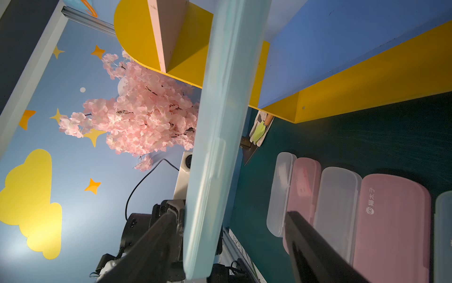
I need to know whether the pink case near (393, 225) is less than 0.1 m from the hand's fingertips.
Answer: No
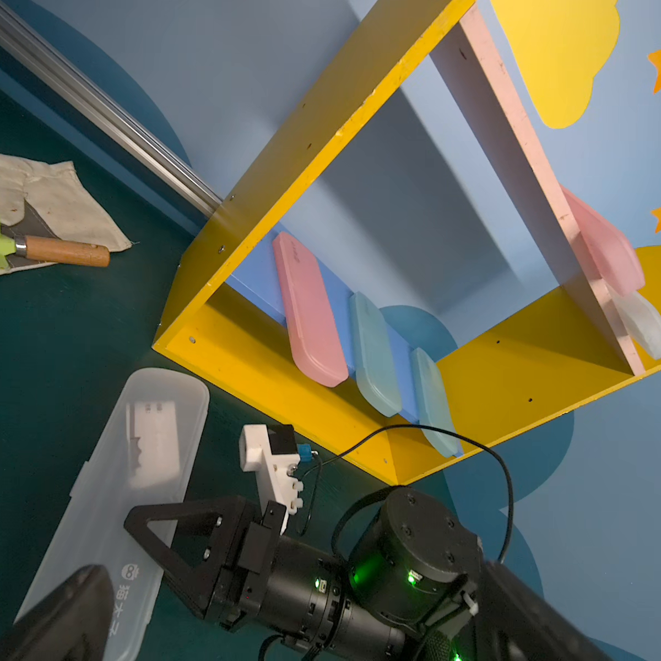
I need to know whether the pink case near (318, 356) is less than 0.46 m from the hand's fingertips.
Answer: Yes
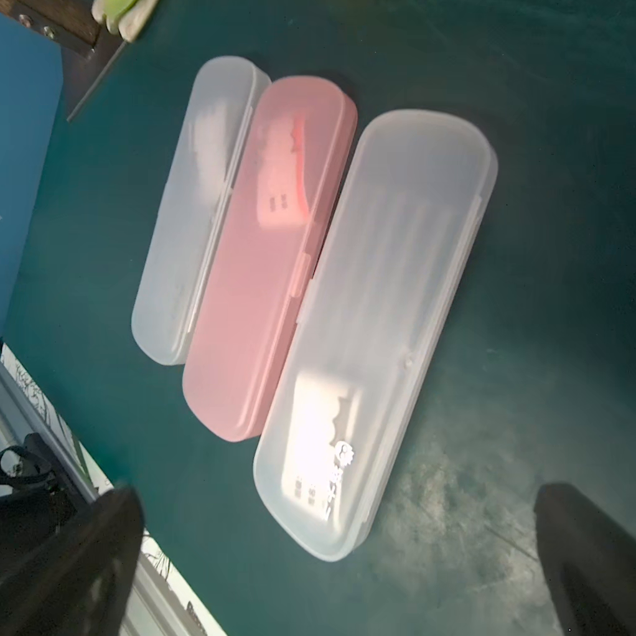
I need to know whether the pink case near (304, 119) is less than 0.1 m from the hand's fingertips.
Answer: No
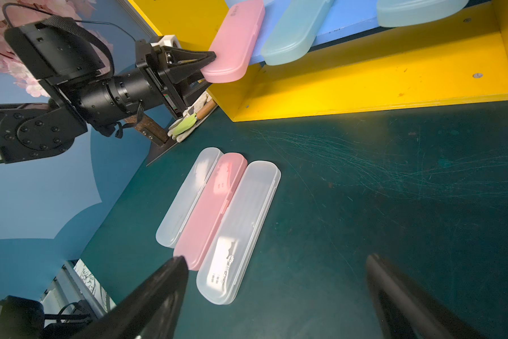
I need to know whether the pink case near (197, 235) is less than 0.6 m from the hand's fingertips.
Answer: Yes
